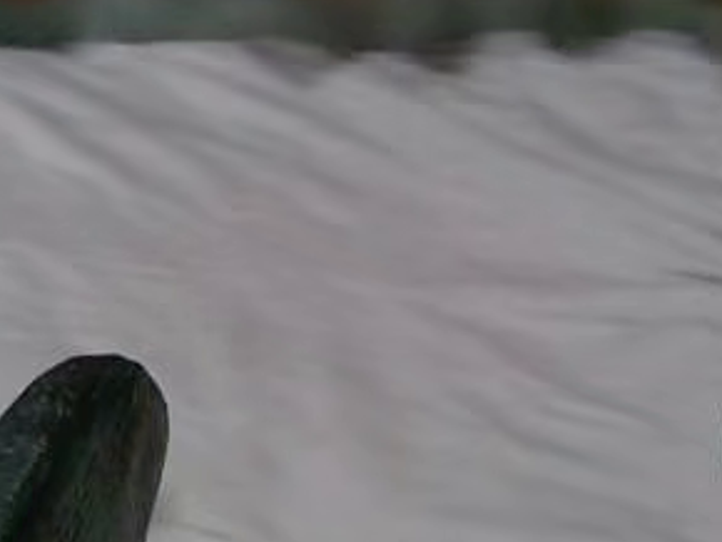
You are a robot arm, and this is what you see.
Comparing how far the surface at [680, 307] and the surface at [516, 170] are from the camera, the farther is the surface at [516, 170].
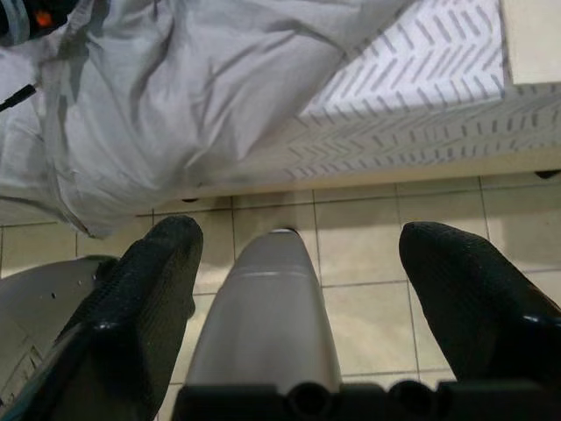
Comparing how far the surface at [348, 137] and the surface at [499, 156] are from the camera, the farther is the surface at [499, 156].
